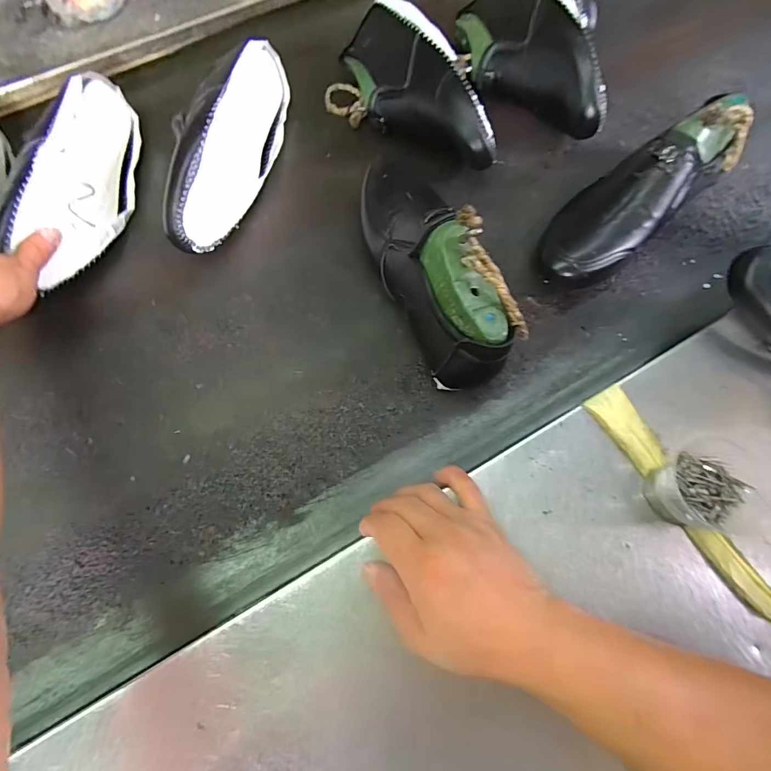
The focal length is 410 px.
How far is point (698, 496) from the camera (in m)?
0.281
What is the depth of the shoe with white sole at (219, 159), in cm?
44.7
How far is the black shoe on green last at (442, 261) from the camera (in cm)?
37.5
